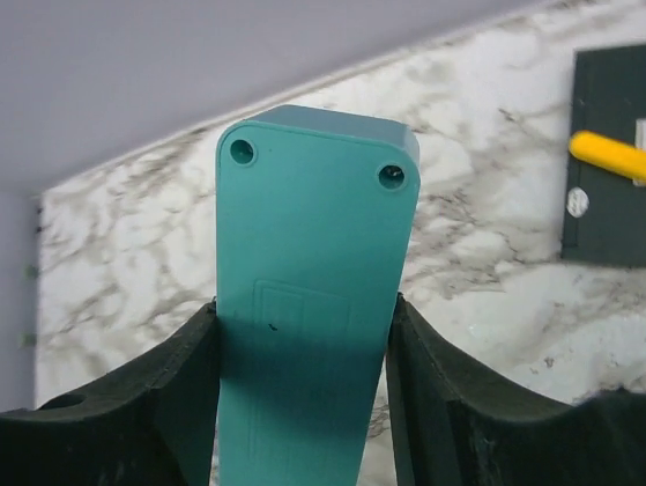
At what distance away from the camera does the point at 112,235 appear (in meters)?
0.59

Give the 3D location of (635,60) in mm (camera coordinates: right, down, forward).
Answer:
(219, -128, 312)

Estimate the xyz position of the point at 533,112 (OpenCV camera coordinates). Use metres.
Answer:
(0.171, -0.106, 0.366)

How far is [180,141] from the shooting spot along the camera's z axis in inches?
21.98

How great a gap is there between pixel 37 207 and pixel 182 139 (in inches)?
13.22

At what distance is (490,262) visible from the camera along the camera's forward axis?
365 millimetres

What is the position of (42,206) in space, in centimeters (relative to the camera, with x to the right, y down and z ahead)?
(-43.2, -5.6, 70.0)

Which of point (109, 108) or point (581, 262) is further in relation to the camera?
point (109, 108)

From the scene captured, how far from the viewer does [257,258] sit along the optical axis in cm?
11.7

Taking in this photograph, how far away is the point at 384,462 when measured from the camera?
1.250 feet

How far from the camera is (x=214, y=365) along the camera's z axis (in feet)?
0.39

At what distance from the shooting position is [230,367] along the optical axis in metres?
0.14

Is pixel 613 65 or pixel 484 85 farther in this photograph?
pixel 484 85

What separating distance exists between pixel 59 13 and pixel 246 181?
1.165 ft

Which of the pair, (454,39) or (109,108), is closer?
(454,39)

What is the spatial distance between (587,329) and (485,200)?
12.4 centimetres

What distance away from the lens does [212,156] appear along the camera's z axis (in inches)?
20.83

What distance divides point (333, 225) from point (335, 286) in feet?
0.06

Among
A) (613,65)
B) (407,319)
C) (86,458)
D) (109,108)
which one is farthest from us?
(109,108)

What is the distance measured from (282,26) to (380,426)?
0.36 metres

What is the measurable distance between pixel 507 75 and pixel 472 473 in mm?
386

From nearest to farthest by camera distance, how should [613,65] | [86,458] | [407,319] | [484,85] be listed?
[86,458]
[407,319]
[613,65]
[484,85]

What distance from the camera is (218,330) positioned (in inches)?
4.99
